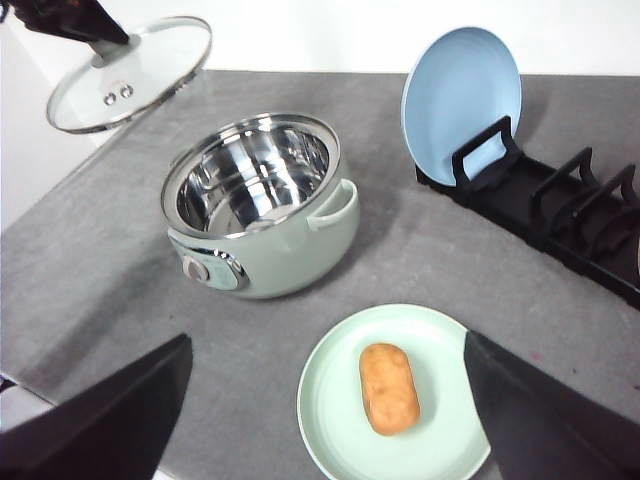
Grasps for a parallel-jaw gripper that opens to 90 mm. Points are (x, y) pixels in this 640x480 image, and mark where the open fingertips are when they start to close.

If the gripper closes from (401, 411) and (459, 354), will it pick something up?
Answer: No

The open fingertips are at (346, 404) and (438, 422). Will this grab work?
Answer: Yes

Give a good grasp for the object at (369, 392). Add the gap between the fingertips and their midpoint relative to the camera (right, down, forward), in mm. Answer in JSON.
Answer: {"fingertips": [[354, 396], [425, 386]], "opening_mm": 72, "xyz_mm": [60, 152, 451]}

